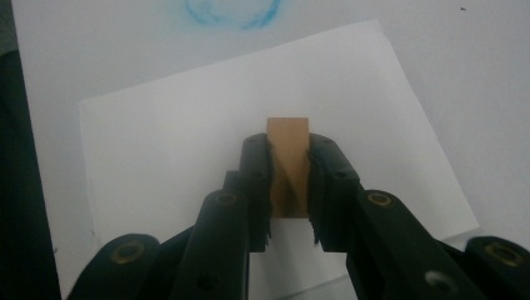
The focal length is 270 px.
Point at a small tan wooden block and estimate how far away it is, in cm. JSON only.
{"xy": [288, 129], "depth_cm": 9.8}
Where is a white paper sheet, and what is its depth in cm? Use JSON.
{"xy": [166, 128], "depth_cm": 11.9}
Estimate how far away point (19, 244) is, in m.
0.11
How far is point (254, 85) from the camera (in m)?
0.12
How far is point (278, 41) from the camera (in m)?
0.13
